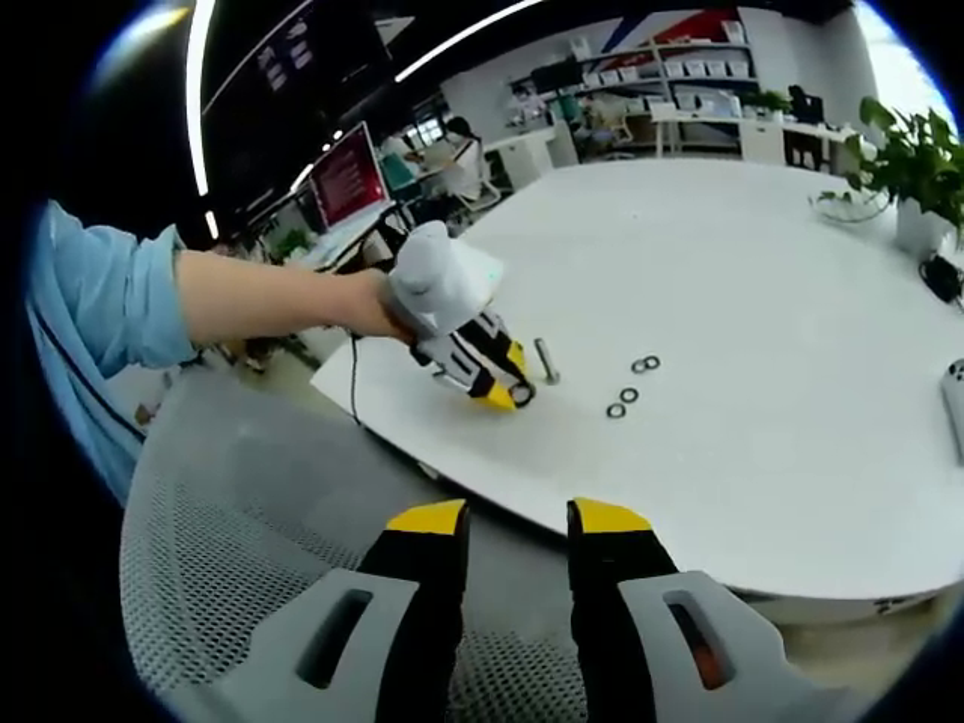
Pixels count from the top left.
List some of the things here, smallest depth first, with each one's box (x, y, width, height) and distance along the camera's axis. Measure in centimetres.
- white plastic device: [386, 221, 119, 118]; 20.1 cm
- white office desk: [286, 200, 109, 70]; 69.1 cm
- computer monitor: [310, 122, 80, 105]; 71.4 cm
- green potted plant: [276, 229, 34, 32]; 284.3 cm
- white office desk: [484, 128, 73, 65]; 294.5 cm

